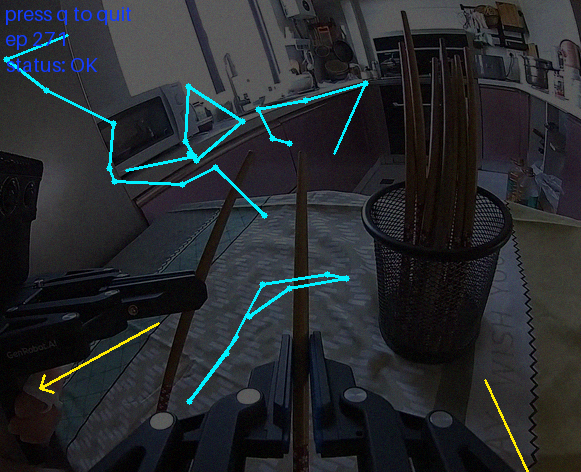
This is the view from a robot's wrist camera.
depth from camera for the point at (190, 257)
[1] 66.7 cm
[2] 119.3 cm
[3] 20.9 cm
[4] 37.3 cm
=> 4
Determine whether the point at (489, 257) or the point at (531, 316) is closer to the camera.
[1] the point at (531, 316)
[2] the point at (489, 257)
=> 2
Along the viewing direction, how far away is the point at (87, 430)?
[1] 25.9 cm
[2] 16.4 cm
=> 2
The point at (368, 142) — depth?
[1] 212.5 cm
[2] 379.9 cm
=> 1
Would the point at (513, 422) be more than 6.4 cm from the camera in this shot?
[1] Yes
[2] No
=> 1
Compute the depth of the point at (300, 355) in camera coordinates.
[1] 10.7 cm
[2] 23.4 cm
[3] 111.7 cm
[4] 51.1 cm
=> 1
